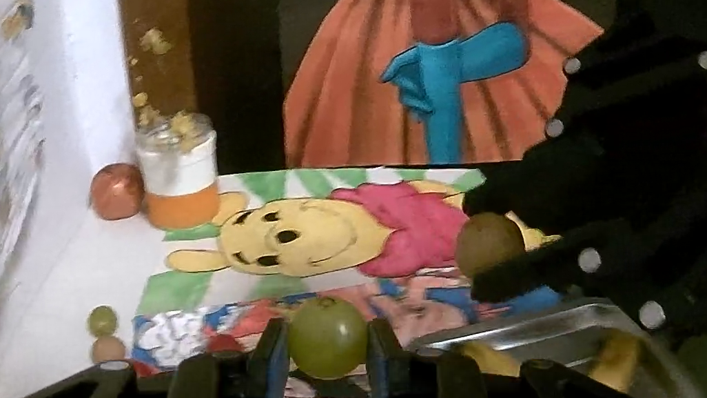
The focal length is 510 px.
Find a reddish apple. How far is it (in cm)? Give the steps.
Position in the image: (116, 190)
Edges: (117, 163), (117, 220)
Span in pixels = 220 − 163 = 57 px
Real span ≈ 6.3 cm
Depth = focal length × real span / span in pixels = 510 × 6.3 / 57 = 56.4 cm
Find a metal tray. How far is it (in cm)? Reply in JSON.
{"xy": [515, 334], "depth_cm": 36.1}
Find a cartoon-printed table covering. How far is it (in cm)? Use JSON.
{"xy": [293, 213], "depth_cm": 54.7}
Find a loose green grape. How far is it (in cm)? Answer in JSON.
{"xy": [101, 321], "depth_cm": 37.4}
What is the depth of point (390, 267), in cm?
44.2
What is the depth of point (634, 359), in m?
0.30
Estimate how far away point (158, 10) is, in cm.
51.6
